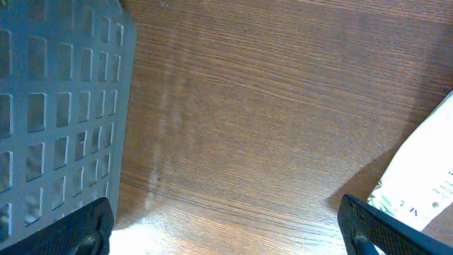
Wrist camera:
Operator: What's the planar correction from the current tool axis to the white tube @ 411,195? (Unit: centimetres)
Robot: right: 20.7; down: 10.7
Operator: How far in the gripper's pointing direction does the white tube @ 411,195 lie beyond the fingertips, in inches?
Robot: 4.9
